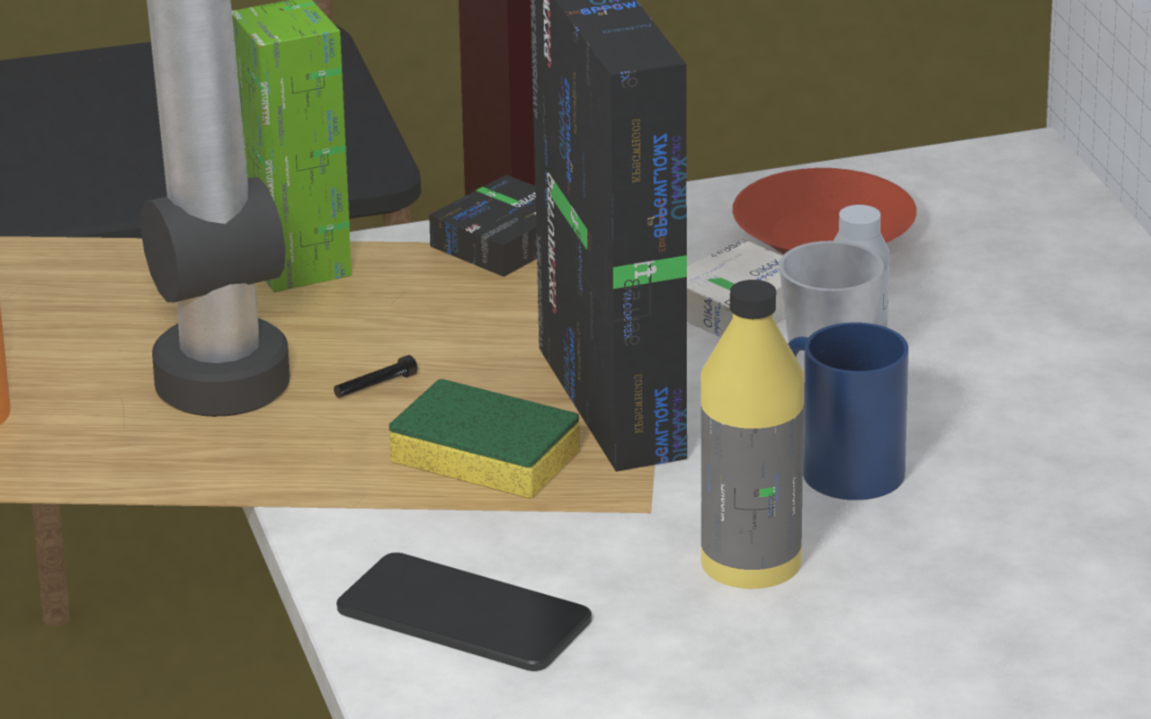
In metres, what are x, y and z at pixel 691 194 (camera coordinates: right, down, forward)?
(0.091, -0.130, 3.189)

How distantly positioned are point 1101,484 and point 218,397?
24.71 inches

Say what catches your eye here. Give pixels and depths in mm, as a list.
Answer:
- box [297,132]: 3001 mm

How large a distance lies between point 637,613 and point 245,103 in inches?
22.77

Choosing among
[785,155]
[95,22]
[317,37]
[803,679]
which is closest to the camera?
[803,679]

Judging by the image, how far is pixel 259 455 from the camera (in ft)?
9.351

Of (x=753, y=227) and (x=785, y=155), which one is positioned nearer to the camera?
(x=753, y=227)

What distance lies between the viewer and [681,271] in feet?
9.055

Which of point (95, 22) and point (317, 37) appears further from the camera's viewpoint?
point (95, 22)

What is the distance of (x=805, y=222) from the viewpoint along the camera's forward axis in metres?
3.136

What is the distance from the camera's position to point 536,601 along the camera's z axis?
105.02 inches

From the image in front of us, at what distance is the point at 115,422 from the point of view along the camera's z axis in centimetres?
289.2

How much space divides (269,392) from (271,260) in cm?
10.2

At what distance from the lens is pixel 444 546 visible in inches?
108.00

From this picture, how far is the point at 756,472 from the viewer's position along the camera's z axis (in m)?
2.647

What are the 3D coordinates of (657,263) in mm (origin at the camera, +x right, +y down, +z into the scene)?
(56, -65, 2751)

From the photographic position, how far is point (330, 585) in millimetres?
2704

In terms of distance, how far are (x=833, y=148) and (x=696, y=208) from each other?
1995mm
